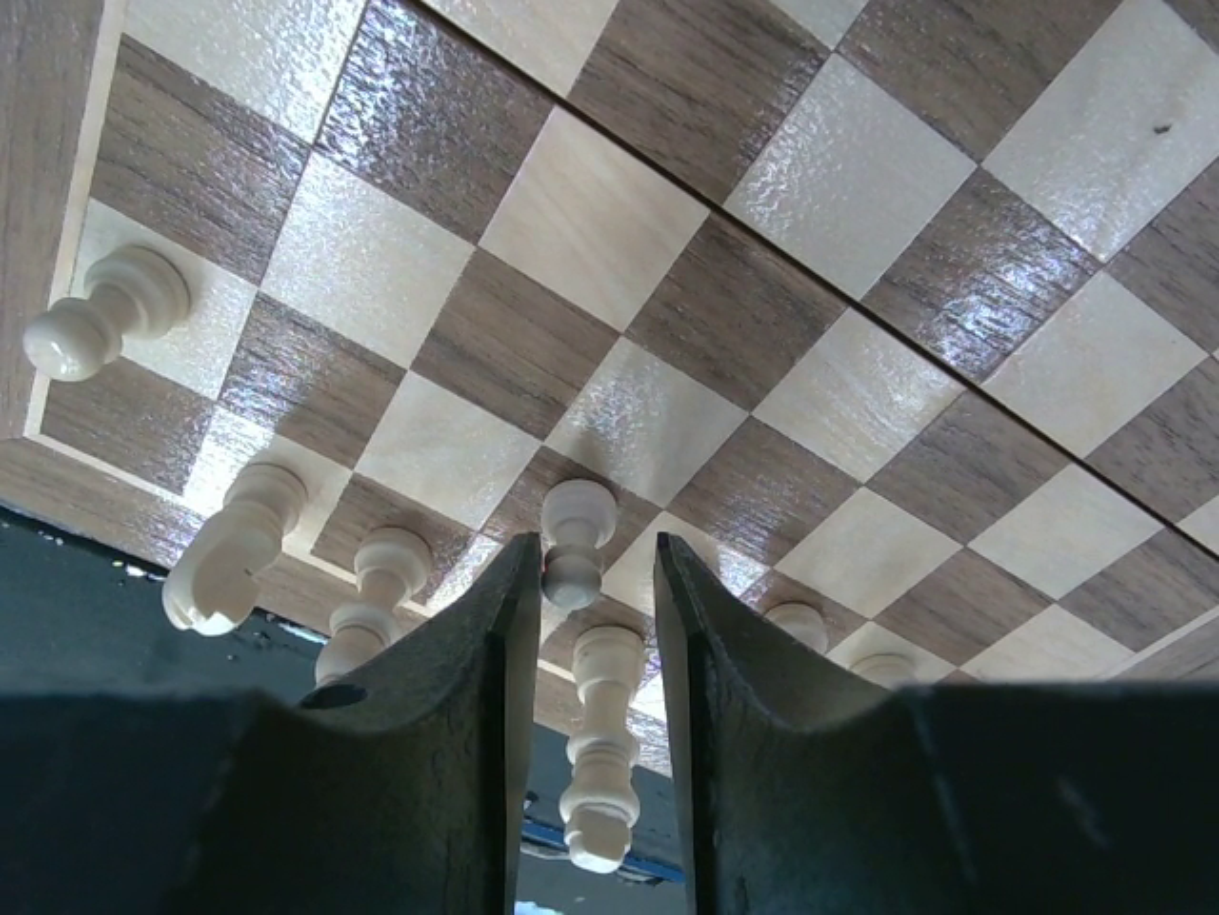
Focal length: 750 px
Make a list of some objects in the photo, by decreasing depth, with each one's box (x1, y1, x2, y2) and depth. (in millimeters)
- white chess pawn: [314, 528, 432, 686]; 165 mm
- white chess pawn: [541, 480, 617, 612]; 156 mm
- white chess pawn: [560, 627, 646, 873]; 150 mm
- white chess pawn: [162, 463, 307, 635]; 136 mm
- wooden chess board: [0, 0, 1219, 730]; 134 mm
- white chess pawn: [23, 246, 190, 381]; 128 mm

